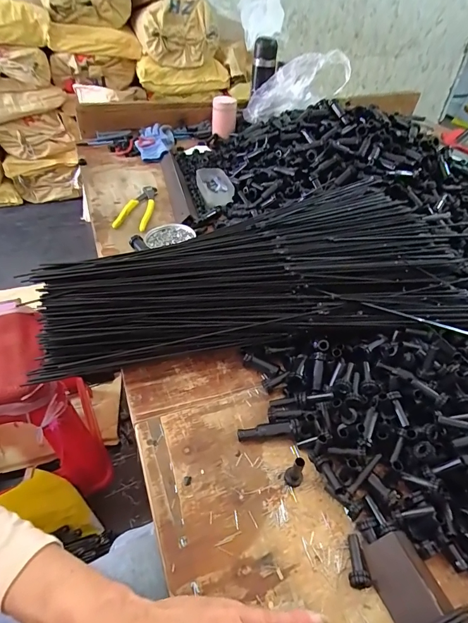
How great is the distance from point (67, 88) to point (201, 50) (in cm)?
67.0

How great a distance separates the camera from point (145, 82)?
177.8cm

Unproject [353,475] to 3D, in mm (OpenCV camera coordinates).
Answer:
(122, 168, 381)

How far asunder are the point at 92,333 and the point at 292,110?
2.564 feet

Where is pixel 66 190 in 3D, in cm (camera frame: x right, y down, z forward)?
(-94.5, -68.2, 210.1)

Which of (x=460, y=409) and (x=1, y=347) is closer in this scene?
(x=460, y=409)

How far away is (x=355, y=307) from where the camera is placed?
1.537 ft

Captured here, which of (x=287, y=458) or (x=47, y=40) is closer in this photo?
(x=287, y=458)

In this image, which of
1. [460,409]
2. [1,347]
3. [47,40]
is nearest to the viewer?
[460,409]

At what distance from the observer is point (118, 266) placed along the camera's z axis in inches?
18.56

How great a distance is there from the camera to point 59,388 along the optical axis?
88.3 centimetres

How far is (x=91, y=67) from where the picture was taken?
1.953 metres

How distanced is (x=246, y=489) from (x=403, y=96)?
4.364 feet

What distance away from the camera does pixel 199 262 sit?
0.477 metres

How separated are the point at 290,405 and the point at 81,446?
29.77 inches

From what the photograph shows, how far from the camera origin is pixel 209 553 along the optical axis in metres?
0.330

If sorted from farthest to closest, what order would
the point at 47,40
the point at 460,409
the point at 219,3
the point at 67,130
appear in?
the point at 219,3
the point at 67,130
the point at 47,40
the point at 460,409

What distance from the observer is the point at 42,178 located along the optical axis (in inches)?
80.42

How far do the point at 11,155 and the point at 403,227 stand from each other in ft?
6.846

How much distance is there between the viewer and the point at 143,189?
79.8 cm

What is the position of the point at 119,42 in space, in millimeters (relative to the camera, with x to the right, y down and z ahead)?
(-538, -1269, 1760)

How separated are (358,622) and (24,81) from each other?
227.2cm

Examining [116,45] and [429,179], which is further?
[116,45]
